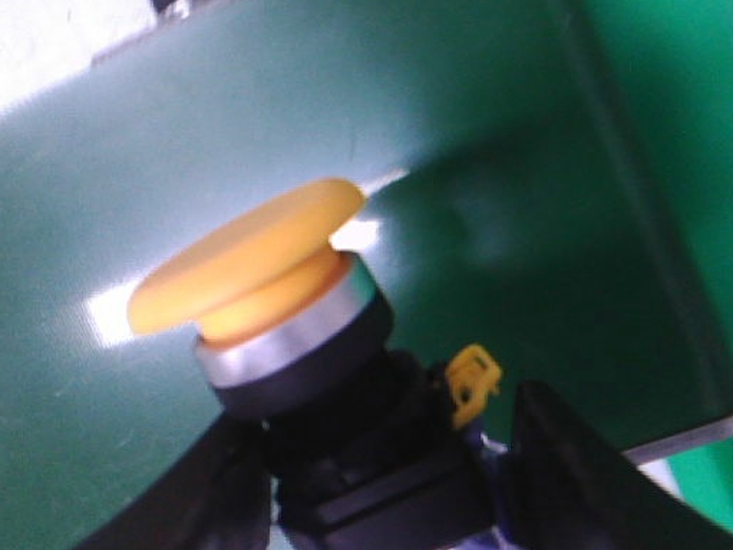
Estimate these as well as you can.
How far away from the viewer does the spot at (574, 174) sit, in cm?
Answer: 18.2 cm.
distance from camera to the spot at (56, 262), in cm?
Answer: 20.7 cm.
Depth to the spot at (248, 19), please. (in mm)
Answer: 189 mm.
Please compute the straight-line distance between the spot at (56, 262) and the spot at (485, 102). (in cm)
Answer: 12.9 cm.
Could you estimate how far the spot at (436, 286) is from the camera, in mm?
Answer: 191 mm.
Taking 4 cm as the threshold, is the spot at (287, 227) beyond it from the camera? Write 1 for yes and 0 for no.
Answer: 1
